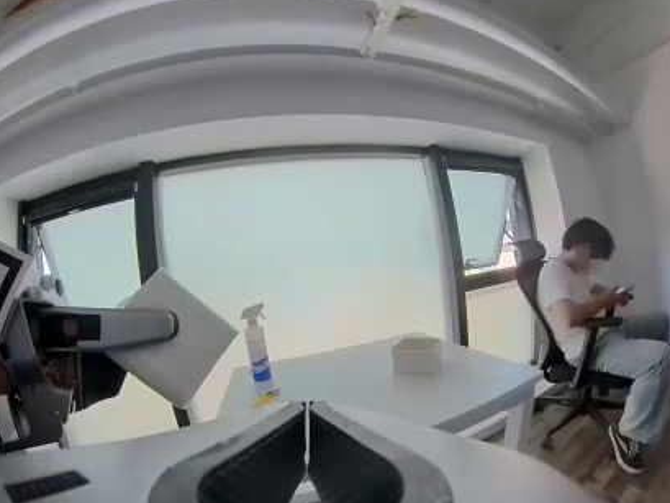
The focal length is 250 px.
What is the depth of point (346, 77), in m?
0.99
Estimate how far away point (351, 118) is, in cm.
102.4
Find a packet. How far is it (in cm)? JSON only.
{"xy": [194, 344], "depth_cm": 20.8}
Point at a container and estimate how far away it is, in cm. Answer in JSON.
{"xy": [418, 354], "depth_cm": 63.7}
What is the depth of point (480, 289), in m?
1.52
